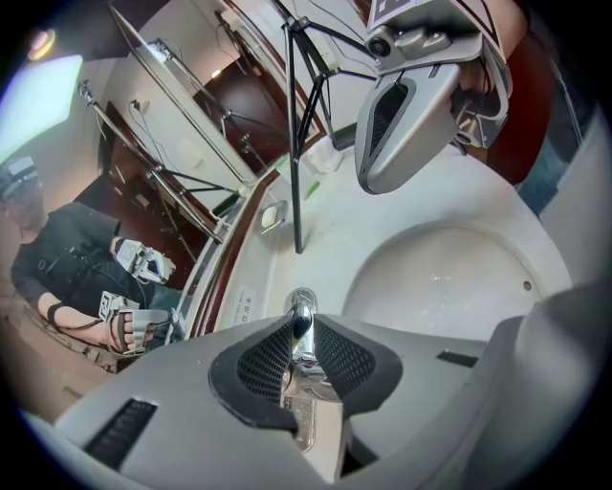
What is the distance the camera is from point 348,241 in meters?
0.285

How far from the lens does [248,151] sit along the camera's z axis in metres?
0.612

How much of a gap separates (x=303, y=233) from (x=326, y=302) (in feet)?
0.642

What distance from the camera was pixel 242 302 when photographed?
24.1 centimetres

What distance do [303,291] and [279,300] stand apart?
0.186 feet

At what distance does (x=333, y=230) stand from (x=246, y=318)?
257 millimetres

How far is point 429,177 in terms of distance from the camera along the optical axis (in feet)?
0.885

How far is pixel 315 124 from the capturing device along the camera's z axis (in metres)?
0.504

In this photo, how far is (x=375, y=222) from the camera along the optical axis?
10.98 inches

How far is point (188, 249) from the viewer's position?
626mm

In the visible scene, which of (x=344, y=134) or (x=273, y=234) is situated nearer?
(x=273, y=234)

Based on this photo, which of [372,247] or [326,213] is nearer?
[372,247]

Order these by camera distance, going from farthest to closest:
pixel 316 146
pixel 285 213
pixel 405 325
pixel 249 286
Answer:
1. pixel 316 146
2. pixel 285 213
3. pixel 249 286
4. pixel 405 325

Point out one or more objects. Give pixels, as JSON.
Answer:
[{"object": "white oval basin", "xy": [449, 278]}, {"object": "chrome faucet lever", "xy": [300, 304]}]

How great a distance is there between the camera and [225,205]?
0.819 meters

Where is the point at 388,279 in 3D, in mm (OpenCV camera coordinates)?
(132, 59, 203)

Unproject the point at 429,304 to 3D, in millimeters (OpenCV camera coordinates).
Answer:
(173, 86, 152)
